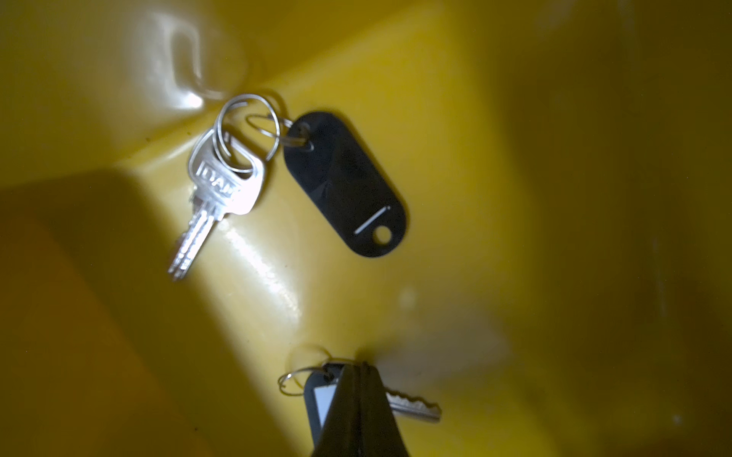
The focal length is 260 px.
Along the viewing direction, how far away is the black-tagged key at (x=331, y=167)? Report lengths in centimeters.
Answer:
8.2 cm.
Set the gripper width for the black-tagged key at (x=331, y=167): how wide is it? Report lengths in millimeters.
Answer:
Maybe 23 mm.
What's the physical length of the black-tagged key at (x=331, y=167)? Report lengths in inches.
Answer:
Best guess, 2.0 in.
